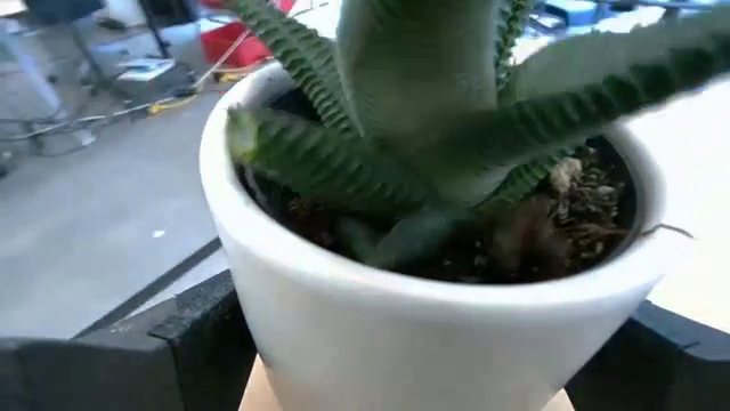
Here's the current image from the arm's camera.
Q1. What depth does the camera see the surface at (x=572, y=388) at?
(1) 15 centimetres (2) 8 centimetres
A1. (2) 8 centimetres

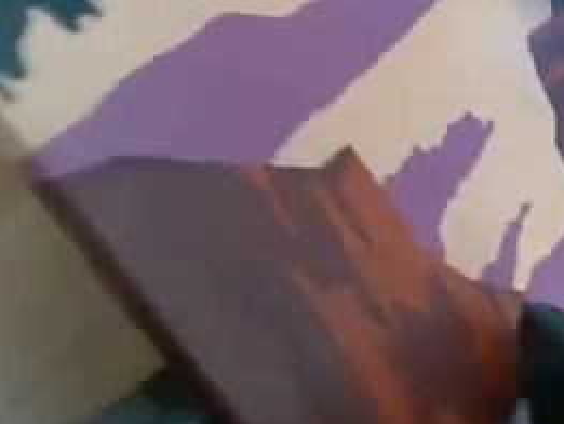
Q2. What depth does the camera see the surface at (x=245, y=213) at?
(1) 10 centimetres (2) 5 centimetres
A2. (1) 10 centimetres

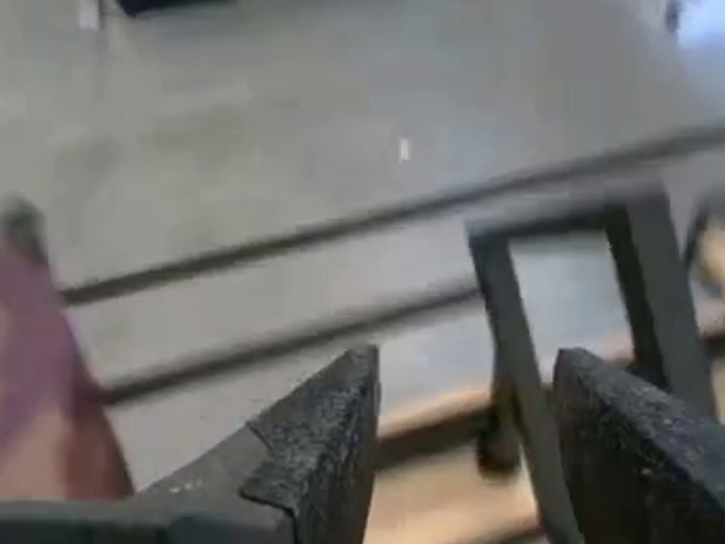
Q3. What depth does the camera see the surface at (x=85, y=536) at?
(1) 4 centimetres (2) 7 centimetres
A3. (1) 4 centimetres

